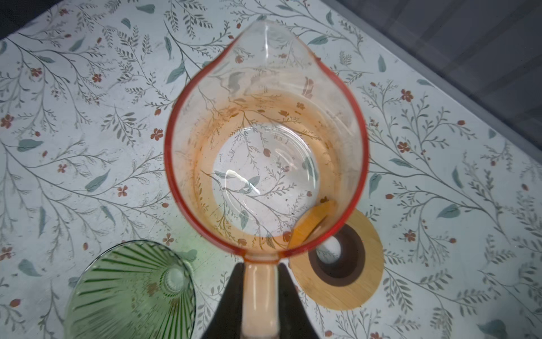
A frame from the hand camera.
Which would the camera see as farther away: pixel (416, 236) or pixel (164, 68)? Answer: pixel (164, 68)
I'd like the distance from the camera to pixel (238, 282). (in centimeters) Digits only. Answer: 7.6
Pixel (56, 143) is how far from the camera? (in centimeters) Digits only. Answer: 25.4
